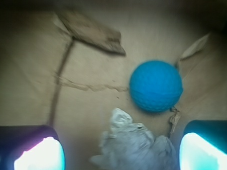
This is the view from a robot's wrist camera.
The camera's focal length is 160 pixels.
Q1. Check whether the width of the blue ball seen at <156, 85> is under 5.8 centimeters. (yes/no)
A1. yes

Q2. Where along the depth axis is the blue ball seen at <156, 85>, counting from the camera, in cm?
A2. 10.9

